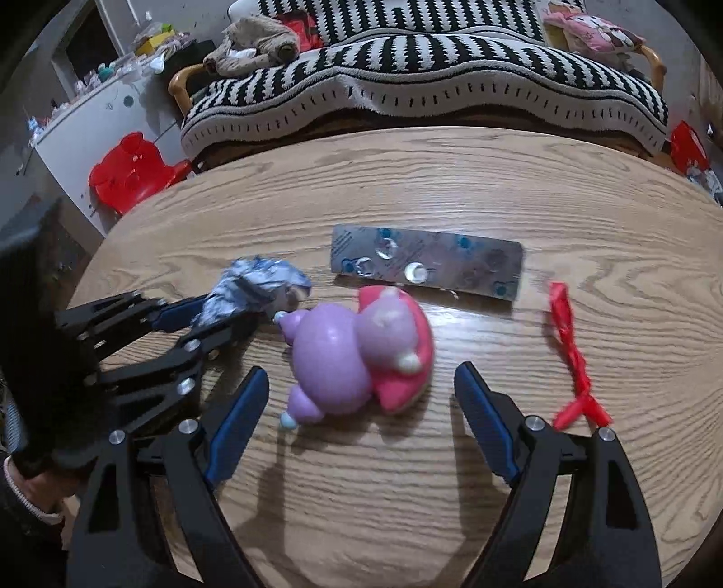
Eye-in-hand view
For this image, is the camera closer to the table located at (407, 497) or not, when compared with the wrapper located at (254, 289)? yes
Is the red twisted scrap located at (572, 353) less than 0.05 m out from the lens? no
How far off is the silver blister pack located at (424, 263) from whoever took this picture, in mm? 144 mm
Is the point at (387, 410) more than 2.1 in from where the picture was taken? yes
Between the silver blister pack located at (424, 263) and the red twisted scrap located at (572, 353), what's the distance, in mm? 95 mm
